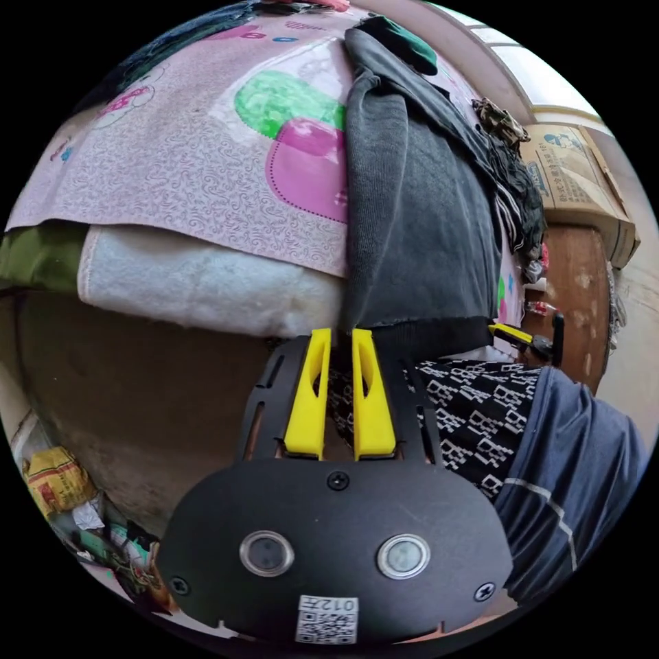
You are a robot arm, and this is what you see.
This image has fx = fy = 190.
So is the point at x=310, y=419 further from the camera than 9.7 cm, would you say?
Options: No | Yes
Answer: No
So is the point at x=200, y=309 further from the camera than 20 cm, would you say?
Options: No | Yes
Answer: No
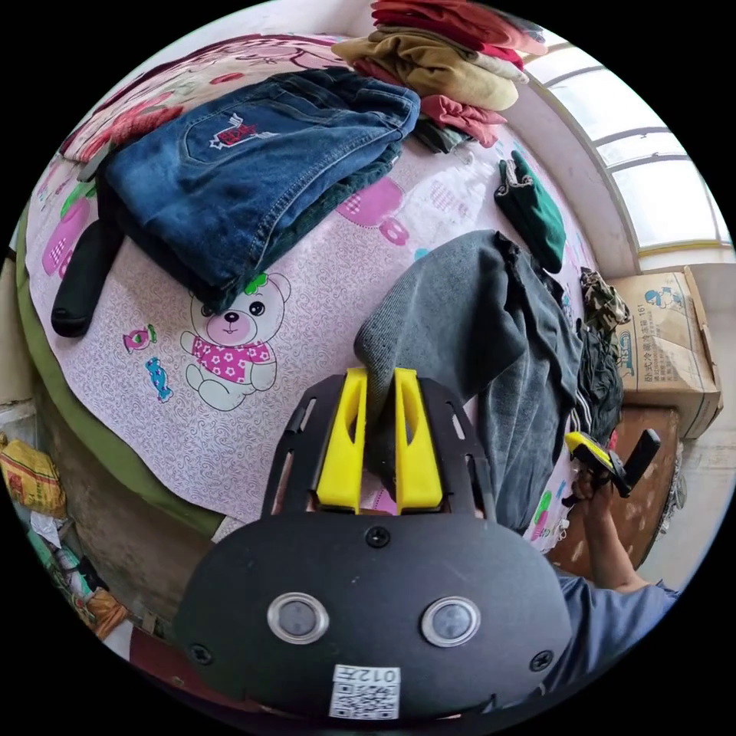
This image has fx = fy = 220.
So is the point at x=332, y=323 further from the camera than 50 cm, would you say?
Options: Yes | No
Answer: No
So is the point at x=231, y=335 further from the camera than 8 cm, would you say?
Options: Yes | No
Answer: Yes
